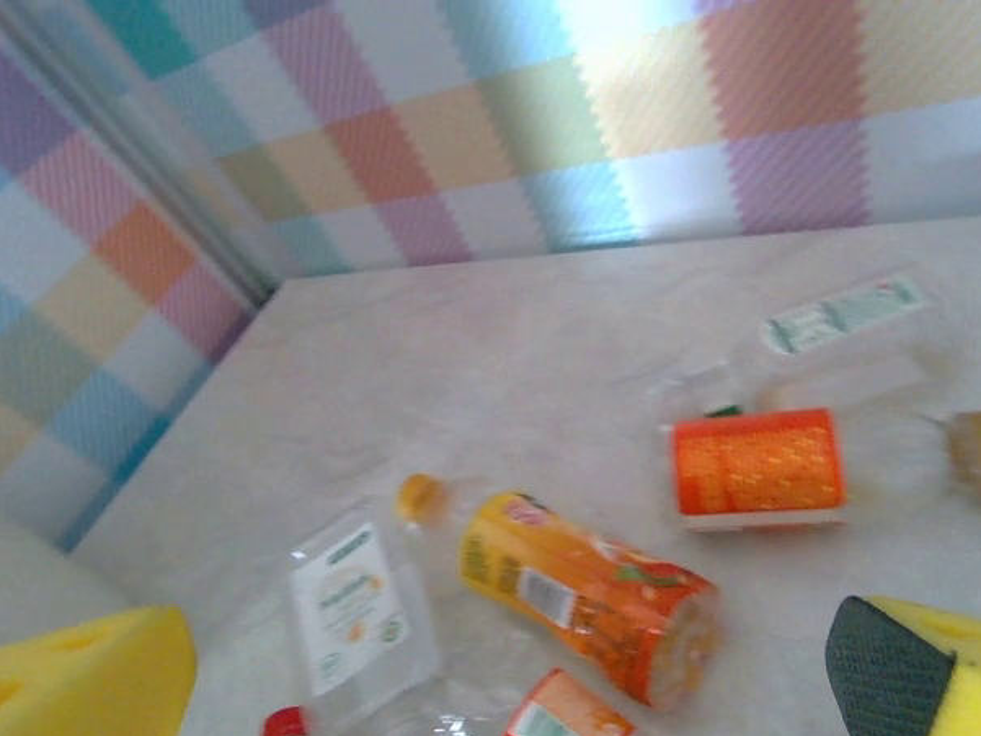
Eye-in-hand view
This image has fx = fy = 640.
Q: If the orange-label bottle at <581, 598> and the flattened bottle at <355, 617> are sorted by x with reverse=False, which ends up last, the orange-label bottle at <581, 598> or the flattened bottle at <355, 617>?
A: The orange-label bottle
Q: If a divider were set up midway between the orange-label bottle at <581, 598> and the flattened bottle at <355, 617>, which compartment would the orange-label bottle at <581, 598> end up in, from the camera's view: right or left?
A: Right
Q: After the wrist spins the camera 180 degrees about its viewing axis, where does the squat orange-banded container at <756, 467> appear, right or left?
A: Left
